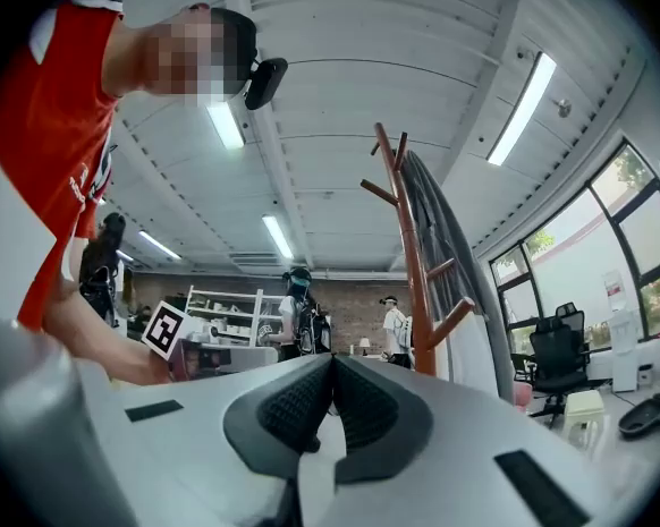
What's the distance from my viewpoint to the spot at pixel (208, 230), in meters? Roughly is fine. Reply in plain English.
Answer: The camera is separated from the spot at pixel (208, 230) by 2.94 meters.
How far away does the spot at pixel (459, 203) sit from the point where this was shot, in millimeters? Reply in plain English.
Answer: The camera is separated from the spot at pixel (459, 203) by 2156 millimeters.
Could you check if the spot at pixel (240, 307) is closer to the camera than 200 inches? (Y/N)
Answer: Y
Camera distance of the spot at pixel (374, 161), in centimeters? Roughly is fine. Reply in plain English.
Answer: Seen from the camera, the spot at pixel (374, 161) lies at a depth of 179 centimeters.
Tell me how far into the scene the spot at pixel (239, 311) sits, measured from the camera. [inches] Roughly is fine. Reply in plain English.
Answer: Measured from the camera, the spot at pixel (239, 311) is 132 inches away.
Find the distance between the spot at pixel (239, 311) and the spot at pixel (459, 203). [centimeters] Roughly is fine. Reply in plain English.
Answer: The spot at pixel (239, 311) and the spot at pixel (459, 203) sit about 453 centimeters from each other.
